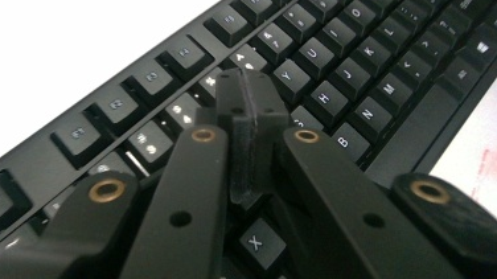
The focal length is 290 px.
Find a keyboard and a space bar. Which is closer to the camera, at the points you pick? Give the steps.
Keyboard: pixel (368, 35), depth: about 14.9 cm
Space bar: pixel (397, 159), depth: about 12.4 cm
Comparison: 12.4 < 14.9
Closer: space bar
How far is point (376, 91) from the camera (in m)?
0.134
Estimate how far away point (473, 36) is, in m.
0.152
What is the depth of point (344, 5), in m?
0.153
